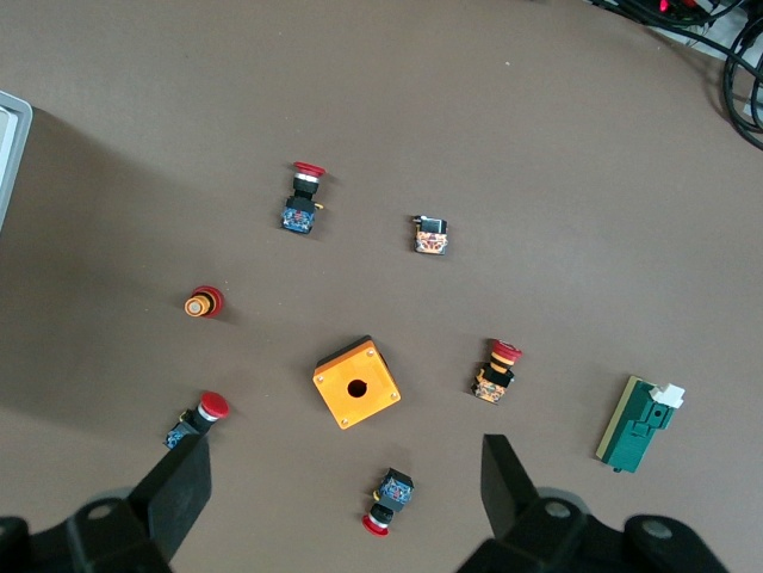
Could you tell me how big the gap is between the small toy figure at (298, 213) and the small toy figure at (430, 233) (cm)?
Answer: 11.1 cm
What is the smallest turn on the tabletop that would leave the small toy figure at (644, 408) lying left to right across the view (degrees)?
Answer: 65°
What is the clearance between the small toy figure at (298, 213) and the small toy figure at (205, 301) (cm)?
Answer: 11.3 cm
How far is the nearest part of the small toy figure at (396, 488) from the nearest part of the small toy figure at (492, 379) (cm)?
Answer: 13.9 cm
